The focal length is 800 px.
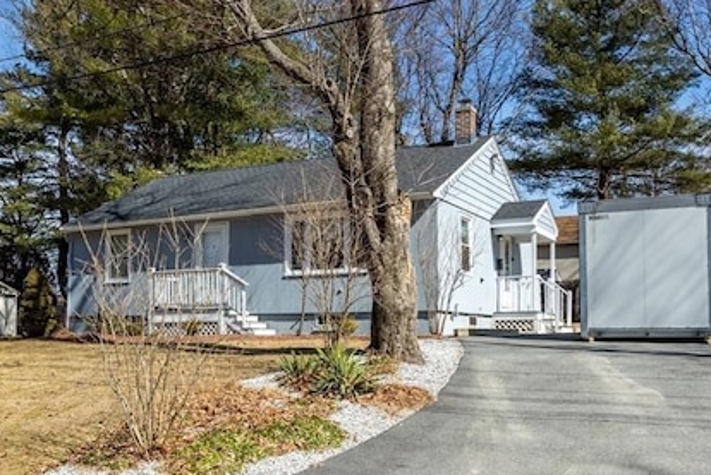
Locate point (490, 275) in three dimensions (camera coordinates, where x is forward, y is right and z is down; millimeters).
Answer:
(20799, 3513, 991)

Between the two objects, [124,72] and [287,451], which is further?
[124,72]

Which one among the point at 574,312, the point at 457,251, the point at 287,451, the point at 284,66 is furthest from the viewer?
the point at 574,312

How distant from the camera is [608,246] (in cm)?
1360

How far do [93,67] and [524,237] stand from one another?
15.1m

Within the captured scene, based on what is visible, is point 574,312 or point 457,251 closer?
point 457,251

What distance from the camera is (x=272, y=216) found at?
63.1 ft

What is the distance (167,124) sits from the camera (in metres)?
30.5

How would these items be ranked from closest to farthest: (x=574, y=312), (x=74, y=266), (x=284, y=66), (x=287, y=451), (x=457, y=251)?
(x=287, y=451) → (x=284, y=66) → (x=457, y=251) → (x=74, y=266) → (x=574, y=312)

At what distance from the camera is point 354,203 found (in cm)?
1108

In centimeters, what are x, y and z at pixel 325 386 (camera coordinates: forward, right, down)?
(903, -34, 170)

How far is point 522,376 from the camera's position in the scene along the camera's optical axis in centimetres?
1042

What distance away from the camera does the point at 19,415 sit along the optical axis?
9.24 metres

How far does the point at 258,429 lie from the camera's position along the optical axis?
7.63 meters

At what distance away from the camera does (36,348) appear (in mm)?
16719

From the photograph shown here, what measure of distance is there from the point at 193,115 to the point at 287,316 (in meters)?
12.4

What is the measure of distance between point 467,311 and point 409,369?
857 cm

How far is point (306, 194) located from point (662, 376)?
5.79m

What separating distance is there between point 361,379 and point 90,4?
767 inches

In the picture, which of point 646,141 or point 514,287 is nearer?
point 514,287

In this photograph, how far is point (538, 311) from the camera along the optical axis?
19.6 metres

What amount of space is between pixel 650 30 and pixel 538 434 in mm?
24824

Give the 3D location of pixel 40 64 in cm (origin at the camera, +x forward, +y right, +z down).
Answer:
(3098, -1221, -671)
